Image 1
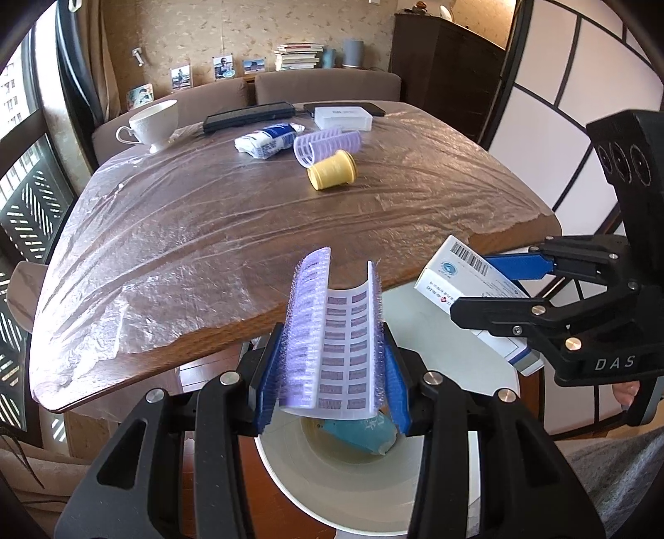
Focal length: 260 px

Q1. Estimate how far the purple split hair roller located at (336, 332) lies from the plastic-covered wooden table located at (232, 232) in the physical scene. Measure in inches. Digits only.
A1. 5.5

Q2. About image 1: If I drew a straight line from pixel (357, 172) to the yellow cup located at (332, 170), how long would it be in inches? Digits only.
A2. 2.0

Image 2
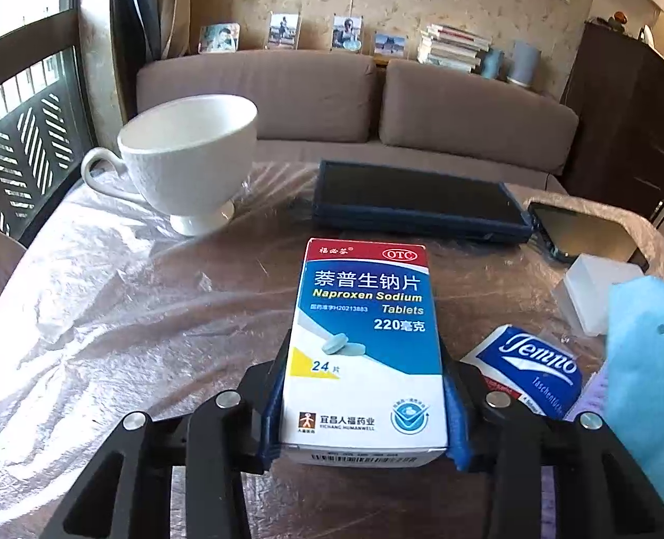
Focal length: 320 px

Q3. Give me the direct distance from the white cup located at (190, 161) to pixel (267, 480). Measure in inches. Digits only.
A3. 5.5

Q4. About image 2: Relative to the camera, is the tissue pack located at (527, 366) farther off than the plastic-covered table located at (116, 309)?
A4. no

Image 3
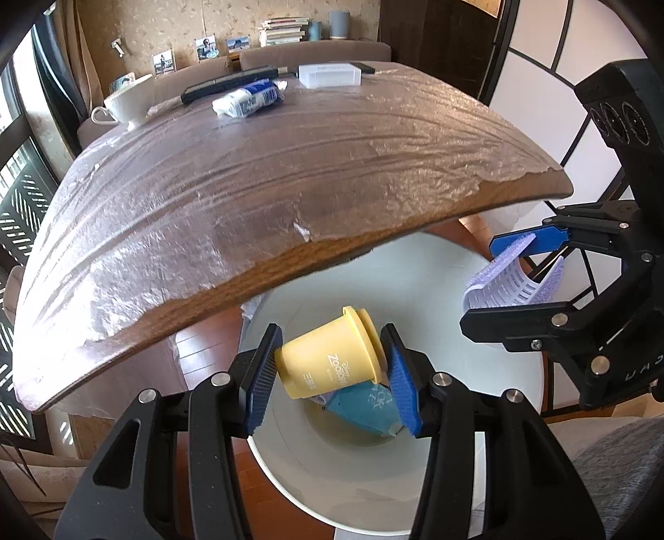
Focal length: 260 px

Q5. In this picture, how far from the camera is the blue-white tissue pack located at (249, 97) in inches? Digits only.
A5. 8.1

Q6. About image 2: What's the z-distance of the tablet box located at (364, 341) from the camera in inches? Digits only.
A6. 4.0

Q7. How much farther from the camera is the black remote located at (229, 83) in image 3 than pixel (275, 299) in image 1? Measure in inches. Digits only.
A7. 4.3

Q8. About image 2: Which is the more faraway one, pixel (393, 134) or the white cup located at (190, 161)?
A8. pixel (393, 134)

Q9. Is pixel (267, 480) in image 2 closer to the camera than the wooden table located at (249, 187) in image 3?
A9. yes

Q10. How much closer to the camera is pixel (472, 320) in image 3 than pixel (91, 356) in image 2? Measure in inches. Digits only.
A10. 1.0

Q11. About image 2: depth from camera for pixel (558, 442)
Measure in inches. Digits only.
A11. 2.3

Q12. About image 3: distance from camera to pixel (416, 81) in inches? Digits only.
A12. 12.3

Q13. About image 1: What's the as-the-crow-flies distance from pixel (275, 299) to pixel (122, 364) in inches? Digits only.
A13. 4.8

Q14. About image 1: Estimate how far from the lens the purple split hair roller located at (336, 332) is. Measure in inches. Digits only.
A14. 3.8

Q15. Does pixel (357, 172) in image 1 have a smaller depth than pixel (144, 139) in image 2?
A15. no

